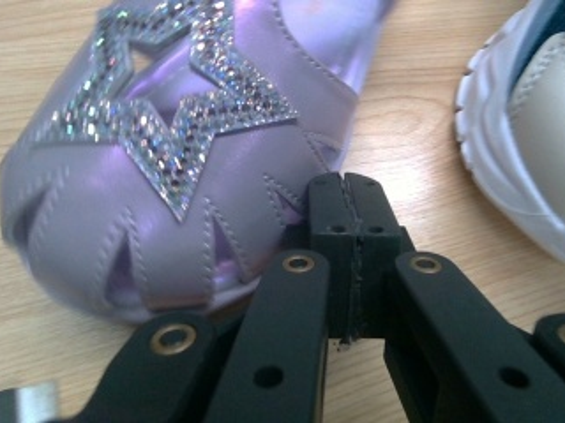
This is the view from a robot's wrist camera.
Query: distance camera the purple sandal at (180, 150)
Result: 0.088m
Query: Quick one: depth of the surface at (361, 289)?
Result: 0.081m
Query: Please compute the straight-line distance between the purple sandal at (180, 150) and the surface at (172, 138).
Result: 0.003m
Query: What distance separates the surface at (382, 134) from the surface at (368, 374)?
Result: 0.080m
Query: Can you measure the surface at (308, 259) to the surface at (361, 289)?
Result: 0.014m
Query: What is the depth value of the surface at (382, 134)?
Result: 0.134m
